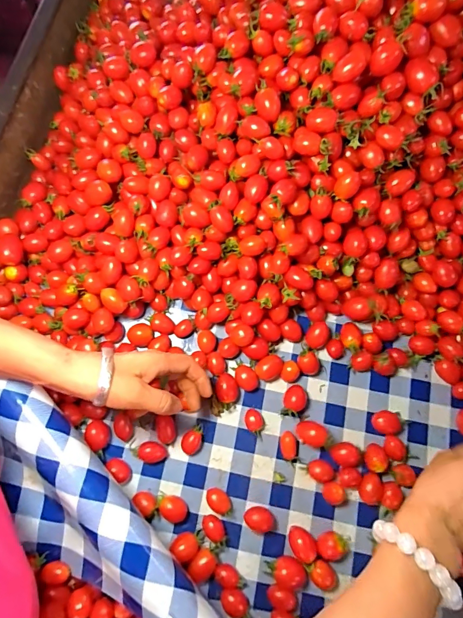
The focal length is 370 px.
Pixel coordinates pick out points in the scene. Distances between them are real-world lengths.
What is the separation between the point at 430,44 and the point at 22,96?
0.46 m

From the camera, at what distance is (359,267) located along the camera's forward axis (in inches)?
18.05

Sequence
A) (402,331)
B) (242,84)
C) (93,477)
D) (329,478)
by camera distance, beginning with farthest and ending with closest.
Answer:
(402,331) → (329,478) → (242,84) → (93,477)

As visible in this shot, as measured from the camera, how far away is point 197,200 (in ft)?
1.39

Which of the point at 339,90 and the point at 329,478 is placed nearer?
the point at 339,90

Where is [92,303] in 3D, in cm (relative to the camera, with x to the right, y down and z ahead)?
(-16.7, -0.8, 43.4)

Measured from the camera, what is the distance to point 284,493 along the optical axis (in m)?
0.43

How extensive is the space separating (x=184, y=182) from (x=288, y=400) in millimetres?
281

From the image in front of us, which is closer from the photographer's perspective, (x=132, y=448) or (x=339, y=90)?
(x=339, y=90)

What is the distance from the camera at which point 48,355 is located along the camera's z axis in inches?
12.49

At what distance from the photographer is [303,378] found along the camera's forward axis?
1.513ft

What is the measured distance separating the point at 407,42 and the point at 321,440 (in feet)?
1.40

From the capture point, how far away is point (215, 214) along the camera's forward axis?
0.40 metres

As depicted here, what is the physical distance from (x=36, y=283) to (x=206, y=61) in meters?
0.33

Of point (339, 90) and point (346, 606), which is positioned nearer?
point (346, 606)

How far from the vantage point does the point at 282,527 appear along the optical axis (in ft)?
1.40

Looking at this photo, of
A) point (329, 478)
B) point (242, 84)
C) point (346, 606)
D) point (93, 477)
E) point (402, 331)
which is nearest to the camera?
point (346, 606)

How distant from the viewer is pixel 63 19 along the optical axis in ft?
1.58

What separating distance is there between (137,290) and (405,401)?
1.139ft

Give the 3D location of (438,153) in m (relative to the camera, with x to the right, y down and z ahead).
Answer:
(0.230, -0.176, 0.412)

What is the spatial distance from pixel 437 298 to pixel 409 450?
0.18 meters

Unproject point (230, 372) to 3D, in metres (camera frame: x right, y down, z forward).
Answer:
(-0.003, 0.075, 0.453)

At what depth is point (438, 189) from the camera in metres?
0.42
